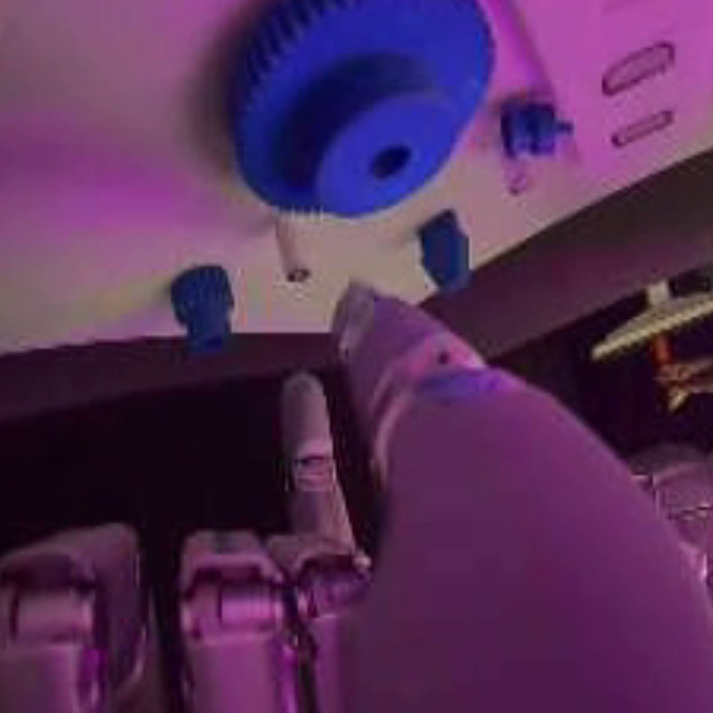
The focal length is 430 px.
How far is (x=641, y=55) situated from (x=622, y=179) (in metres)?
0.096

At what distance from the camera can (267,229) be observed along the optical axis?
14.7cm

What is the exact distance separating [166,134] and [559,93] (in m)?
0.102

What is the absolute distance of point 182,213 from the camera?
120 millimetres

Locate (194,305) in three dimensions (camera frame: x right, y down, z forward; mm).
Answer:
(-57, -16, 148)

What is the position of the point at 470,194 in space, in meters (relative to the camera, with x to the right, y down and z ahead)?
(0.045, -0.055, 0.172)

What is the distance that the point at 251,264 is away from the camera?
164mm

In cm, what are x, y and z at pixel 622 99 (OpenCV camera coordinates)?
(8.0, -7.0, 11.4)

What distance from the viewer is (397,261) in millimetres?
214

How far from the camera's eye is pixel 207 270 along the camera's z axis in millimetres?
149

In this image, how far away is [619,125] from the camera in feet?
0.415

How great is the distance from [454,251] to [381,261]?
40 mm

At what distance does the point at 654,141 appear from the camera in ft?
0.471

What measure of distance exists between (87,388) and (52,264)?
4.39 inches

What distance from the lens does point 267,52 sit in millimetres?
72

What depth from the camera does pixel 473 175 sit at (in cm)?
15.9
